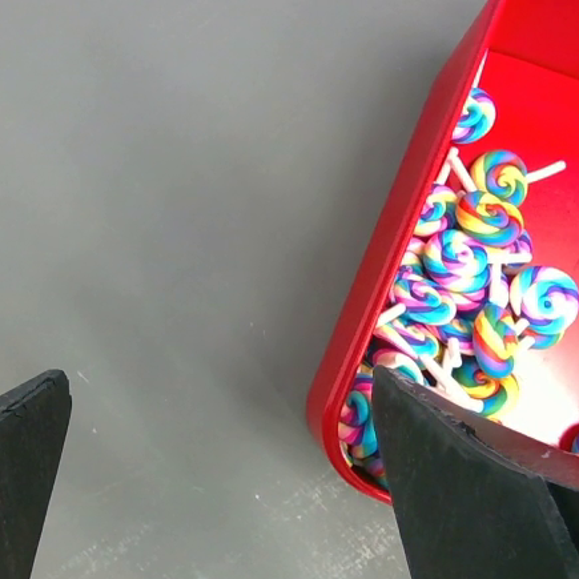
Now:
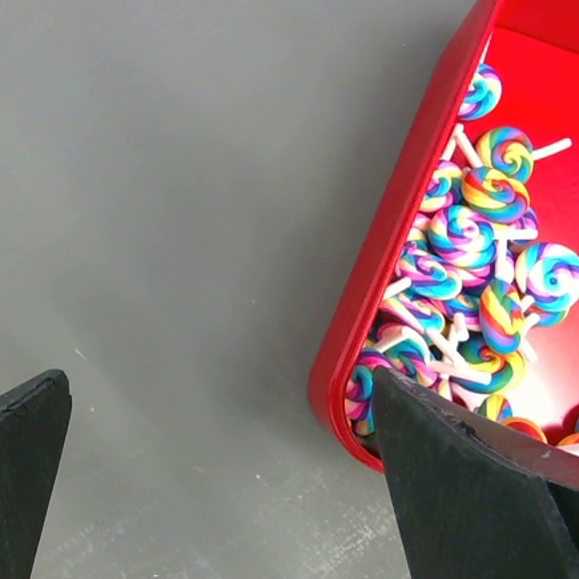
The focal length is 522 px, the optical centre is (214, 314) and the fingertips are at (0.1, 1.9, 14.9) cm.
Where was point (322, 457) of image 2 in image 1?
[321, 477]
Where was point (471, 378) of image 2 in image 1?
[464, 405]
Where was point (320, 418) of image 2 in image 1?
[317, 439]
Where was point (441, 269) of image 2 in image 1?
[435, 294]
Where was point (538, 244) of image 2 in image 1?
[532, 267]
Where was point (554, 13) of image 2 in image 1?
[546, 39]
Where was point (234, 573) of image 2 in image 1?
out of view
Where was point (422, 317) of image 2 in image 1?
[416, 343]
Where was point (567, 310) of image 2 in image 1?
[562, 333]
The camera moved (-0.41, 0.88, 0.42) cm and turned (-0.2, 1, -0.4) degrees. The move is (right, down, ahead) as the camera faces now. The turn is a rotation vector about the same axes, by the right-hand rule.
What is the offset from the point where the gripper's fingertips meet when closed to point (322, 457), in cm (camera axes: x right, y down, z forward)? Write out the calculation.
Match in image 1: (321, 477)
Lens distortion: small
With the camera's turn undone = (321, 477) rotated by (0.2, -1, 0.4) degrees = (310, 475)
Parallax in y = 475 - 457 = 18 px
Pixels from centre = 475 - 314 = 161 px
Depth = (focal length * move down - pixels from centre * move ahead) / parallax = (522 * 0.88 - 161 * 0.42) / 18 = (459.36 - 67.62) / 18 = 391.74 / 18 = 21.8 cm
Right of the camera = (x - centre x) * depth / focal length = (322 - 214) * 21.8 / 522 = 4.5 cm
Down from the camera = (y - centre y) * depth / focal length = (457 - 314) * 21.8 / 522 = 6.0 cm
Offset = (right, down, depth) - fingertips = (4.5, 6.0, 21.8) - (0.1, 1.9, 14.9) = (4.4, 4.1, 6.9) cm
Would the fingertips close on that exact spot? no
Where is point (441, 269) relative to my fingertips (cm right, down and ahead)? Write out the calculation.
Match in image 1: (435, 294)
Lens distortion: small
With the camera's turn undone = (435, 294) rotated by (0.2, -1, 0.4) degrees = (425, 294)
Parallax in y = 294 - 269 = 25 px
Pixels from centre = 294 - 314 = -20 px
Depth = (focal length * move down - pixels from centre * move ahead) / parallax = (522 * 0.88 - (-20) * 0.42) / 25 = (459.36 - (-8.4)) / 25 = 467.76 / 25 = 18.7 cm
Right of the camera = (x - centre x) * depth / focal length = (441 - 214) * 18.7 / 522 = 8.1 cm
Down from the camera = (y - centre y) * depth / focal length = (269 - 314) * 18.7 / 522 = -1.6 cm
Offset = (right, down, depth) - fingertips = (8.1, -1.6, 18.7) - (0.1, 1.9, 14.9) = (8.0, -3.5, 3.8) cm
Would the fingertips close on that exact spot? no
